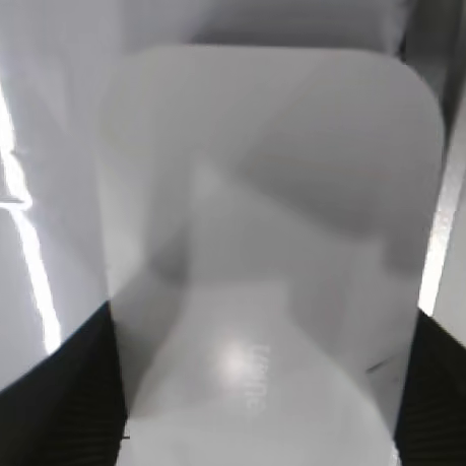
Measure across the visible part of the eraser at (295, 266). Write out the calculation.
Physical size ≈ 6.0 cm
Edge pixels: (109, 266), (421, 266)
Size in the image = 421 - 109 = 312 px
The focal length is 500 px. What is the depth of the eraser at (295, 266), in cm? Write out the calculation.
Distance from the camera = focal length · physical size / size in the image = 500 · 6.0 / 312 = 9.6 cm
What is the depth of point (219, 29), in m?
0.106
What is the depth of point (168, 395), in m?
0.112
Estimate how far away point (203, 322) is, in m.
0.102
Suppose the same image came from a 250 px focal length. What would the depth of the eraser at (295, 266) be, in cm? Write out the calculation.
Distance from the camera = focal length · physical size / size in the image = 250 · 6.0 / 312 = 4.8 cm
